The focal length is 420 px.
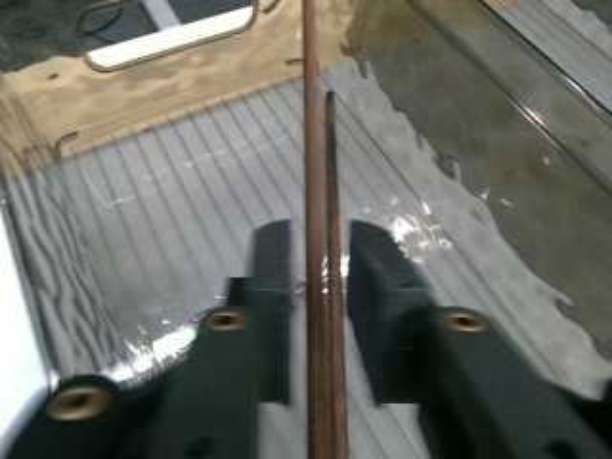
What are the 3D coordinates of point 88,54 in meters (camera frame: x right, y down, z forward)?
(-0.097, -0.078, 0.178)

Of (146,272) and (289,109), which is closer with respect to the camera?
(146,272)

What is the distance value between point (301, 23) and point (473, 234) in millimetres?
138

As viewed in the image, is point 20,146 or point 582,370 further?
point 582,370

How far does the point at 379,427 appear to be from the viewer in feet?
0.52

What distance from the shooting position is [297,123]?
0.724ft

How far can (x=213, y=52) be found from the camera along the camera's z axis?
0.692ft

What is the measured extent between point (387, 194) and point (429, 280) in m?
0.05

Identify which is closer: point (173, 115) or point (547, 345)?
point (547, 345)

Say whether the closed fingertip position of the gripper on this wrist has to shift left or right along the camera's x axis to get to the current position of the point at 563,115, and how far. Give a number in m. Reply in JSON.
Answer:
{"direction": "right", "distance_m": 0.085}

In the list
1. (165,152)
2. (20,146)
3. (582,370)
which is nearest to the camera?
(20,146)

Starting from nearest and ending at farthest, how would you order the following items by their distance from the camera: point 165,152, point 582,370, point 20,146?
point 20,146
point 582,370
point 165,152

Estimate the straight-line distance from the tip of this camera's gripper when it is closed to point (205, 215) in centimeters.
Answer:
9.4

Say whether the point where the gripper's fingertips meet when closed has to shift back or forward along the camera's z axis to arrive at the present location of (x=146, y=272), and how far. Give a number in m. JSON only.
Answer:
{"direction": "forward", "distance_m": 0.062}

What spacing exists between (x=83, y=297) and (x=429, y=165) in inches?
6.26

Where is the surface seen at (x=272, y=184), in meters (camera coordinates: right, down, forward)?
(-0.017, -0.022, 0.202)

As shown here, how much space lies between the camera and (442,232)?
0.20 meters

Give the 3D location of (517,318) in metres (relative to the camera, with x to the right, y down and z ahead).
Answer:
(0.089, 0.038, 0.181)

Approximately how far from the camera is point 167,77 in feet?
0.68

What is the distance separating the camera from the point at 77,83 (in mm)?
184

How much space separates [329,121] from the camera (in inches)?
8.73

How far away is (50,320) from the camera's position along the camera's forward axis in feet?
0.32

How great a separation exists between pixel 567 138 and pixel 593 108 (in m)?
0.01

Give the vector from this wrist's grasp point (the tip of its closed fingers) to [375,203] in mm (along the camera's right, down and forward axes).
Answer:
(30, -19, 89)

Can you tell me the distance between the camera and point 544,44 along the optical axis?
27.0 cm

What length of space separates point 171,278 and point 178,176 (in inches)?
2.08

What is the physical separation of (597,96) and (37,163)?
11.76 inches
